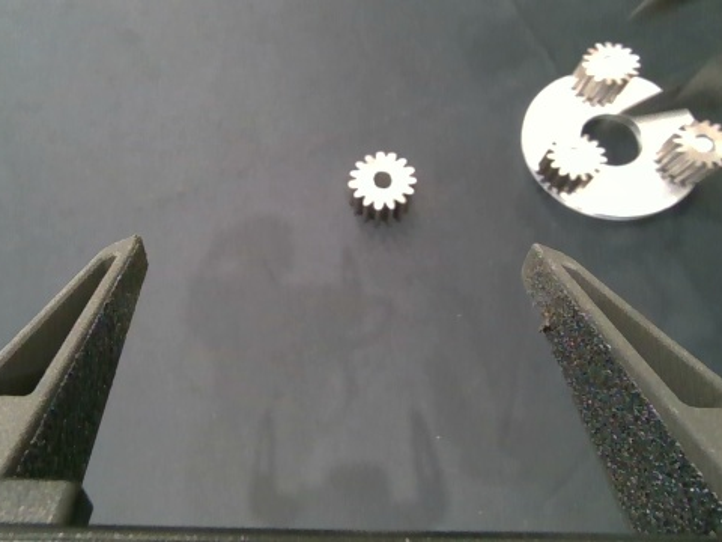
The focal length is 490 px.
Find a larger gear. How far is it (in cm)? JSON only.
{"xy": [697, 148], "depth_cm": 36.6}
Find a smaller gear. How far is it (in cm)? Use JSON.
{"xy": [382, 179], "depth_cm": 39.3}
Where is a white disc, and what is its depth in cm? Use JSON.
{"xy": [634, 196], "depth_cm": 38.6}
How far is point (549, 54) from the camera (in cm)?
44.2
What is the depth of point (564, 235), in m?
0.383
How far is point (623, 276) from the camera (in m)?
0.369
